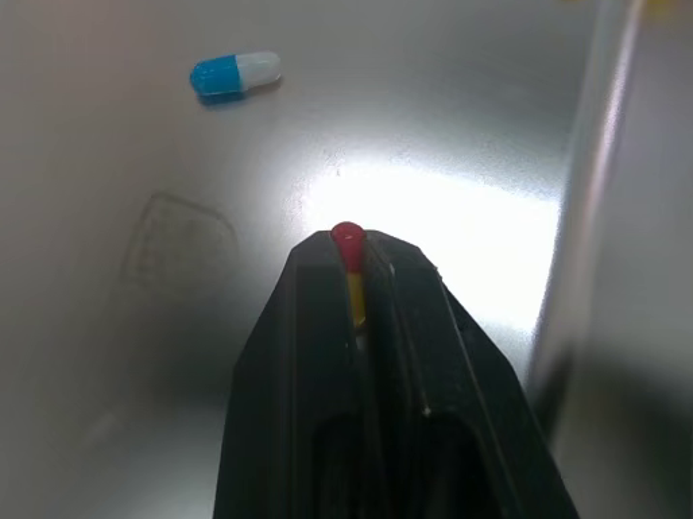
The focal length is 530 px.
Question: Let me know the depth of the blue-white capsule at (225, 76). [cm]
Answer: 12 cm

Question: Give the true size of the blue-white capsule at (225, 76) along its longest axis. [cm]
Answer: 2 cm

